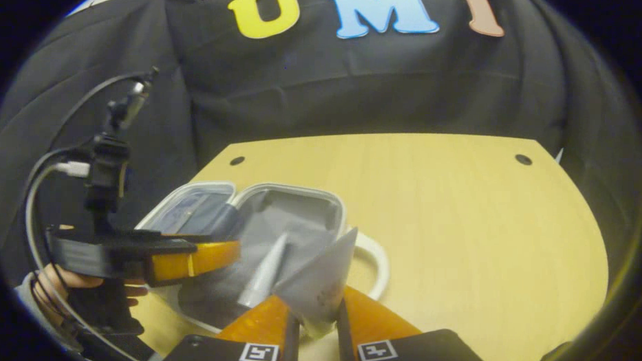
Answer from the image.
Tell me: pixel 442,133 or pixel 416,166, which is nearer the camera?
Pixel 416,166

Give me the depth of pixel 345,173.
56.0 cm

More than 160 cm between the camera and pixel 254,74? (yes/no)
No

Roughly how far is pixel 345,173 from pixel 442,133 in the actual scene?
45.0 cm

